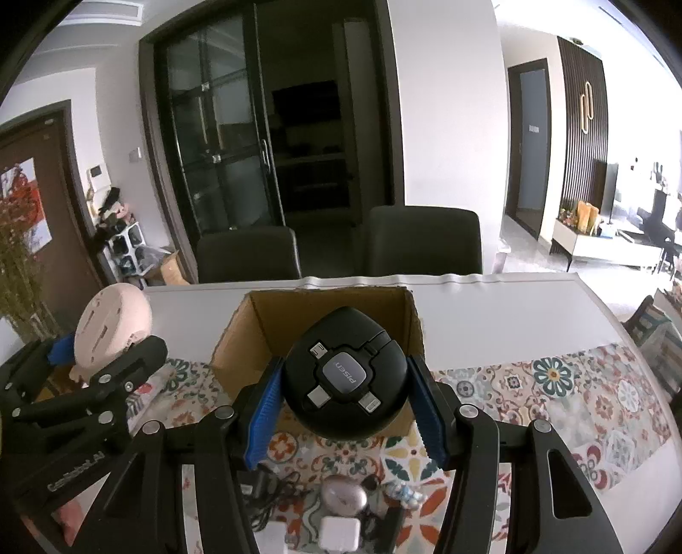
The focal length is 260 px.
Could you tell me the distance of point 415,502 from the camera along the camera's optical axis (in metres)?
0.21

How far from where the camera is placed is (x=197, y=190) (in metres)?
1.54

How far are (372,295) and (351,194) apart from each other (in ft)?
4.63

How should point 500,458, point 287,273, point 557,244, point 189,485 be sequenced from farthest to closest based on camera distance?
1. point 557,244
2. point 287,273
3. point 189,485
4. point 500,458

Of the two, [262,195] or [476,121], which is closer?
[476,121]

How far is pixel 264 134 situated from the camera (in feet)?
4.29

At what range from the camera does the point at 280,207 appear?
1558mm

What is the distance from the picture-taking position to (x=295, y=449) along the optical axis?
30.5cm

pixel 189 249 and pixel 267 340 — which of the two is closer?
pixel 267 340

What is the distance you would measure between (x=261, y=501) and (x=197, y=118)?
185.2cm

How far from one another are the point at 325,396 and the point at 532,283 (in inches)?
27.09

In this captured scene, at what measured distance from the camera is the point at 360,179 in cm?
153.5

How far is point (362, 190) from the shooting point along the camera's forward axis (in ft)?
5.15

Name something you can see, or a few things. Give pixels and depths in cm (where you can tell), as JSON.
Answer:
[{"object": "mat", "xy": [554, 392], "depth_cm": 30.0}, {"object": "open cardboard box", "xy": [324, 315]}, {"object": "round black Pisen cable hub", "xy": [345, 375]}]

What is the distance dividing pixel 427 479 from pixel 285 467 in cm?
18.8

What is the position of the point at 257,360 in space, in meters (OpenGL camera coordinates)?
(-0.128, -0.127, -0.374)

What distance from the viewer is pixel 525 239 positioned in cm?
244.2

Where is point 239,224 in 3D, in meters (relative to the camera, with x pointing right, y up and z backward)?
(-0.682, 0.357, -1.664)
